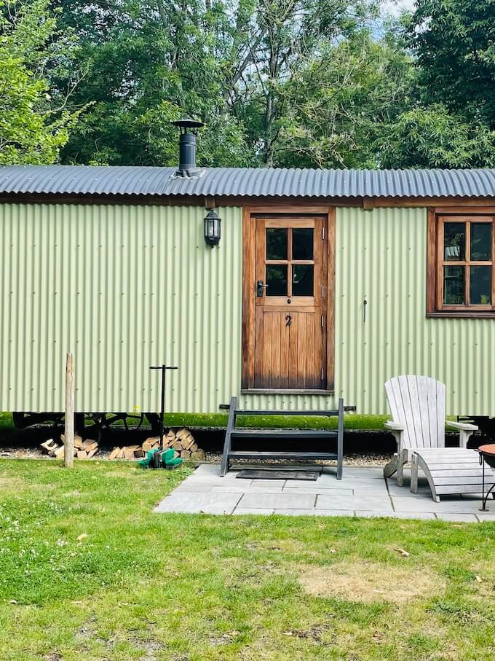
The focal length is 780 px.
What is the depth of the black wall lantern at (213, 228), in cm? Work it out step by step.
Opposite edges: (212, 209), (212, 247)
Actual span ≈ 36.3 cm
Span in pixels = 247 - 209 = 38 px
Distance from the camera = focal length * actual span / span in pixels = 780 * 36.3 / 38 = 745.1 cm
